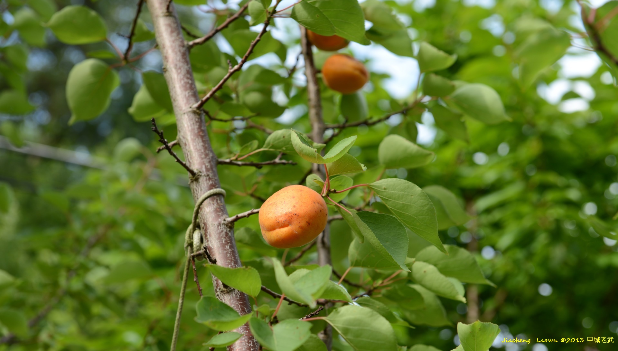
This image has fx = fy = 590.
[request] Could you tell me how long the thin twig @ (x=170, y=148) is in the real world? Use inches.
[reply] It measures roughly 1.8 inches.
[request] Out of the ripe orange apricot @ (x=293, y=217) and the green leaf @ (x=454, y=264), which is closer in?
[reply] The ripe orange apricot is closest.
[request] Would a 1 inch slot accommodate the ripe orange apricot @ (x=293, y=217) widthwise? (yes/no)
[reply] No.
